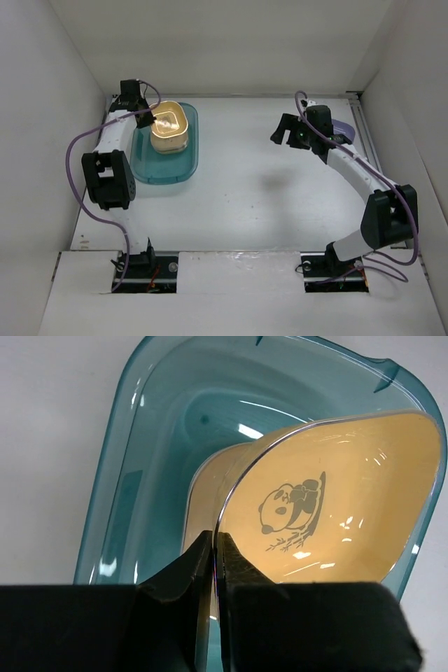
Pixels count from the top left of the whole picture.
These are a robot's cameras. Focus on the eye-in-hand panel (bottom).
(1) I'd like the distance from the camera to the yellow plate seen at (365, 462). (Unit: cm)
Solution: 18.4cm.
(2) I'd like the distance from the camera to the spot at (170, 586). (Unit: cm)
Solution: 7.6cm.
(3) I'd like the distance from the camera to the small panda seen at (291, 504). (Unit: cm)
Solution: 17.9cm.
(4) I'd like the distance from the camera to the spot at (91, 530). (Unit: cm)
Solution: 17.6cm.
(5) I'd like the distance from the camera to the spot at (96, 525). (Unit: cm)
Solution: 17.7cm.
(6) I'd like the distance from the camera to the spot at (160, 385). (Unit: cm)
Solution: 24.0cm.
